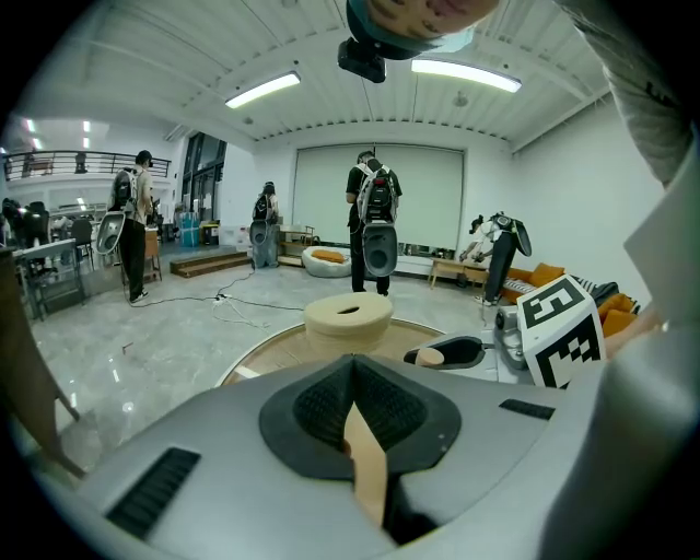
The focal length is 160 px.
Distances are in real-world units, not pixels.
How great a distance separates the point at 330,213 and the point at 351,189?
212.2cm

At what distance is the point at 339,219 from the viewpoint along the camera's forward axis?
3.43 metres

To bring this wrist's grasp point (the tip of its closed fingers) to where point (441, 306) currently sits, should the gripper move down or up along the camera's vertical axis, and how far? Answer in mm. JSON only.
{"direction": "down", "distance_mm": 324}

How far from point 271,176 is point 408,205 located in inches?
126.50

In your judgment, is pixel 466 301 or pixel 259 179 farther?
pixel 259 179

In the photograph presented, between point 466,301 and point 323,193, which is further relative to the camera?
point 323,193

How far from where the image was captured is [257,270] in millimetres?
2468

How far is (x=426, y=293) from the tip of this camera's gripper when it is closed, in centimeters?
242.3

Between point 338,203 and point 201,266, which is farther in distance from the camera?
point 338,203

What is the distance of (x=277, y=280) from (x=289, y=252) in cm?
149.9

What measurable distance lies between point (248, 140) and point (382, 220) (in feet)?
13.77

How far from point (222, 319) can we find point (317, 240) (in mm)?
2673

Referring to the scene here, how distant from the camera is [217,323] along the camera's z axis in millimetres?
1046

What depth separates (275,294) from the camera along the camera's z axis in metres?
1.73

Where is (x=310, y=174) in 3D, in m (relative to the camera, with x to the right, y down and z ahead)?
(-0.909, -2.321, 3.320)

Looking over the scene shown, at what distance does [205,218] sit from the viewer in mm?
3918

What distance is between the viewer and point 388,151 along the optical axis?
2.78 m

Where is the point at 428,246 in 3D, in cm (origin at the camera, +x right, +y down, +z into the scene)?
(156.0, -59.6, 306.7)

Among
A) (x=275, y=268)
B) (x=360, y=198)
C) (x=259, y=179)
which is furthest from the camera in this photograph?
(x=259, y=179)

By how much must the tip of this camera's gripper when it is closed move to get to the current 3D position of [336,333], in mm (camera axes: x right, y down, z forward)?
(-33, 48, 173)

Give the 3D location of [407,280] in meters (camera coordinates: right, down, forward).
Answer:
(1.021, 0.074, 2.827)

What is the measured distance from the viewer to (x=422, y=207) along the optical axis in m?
2.89

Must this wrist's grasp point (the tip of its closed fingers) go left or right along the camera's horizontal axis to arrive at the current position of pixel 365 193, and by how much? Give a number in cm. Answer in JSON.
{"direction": "right", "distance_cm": 12.0}

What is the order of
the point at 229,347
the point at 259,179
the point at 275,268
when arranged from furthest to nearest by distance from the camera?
the point at 259,179 > the point at 275,268 > the point at 229,347

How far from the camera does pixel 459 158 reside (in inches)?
95.39

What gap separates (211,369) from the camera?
667mm

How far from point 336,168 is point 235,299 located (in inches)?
125.45
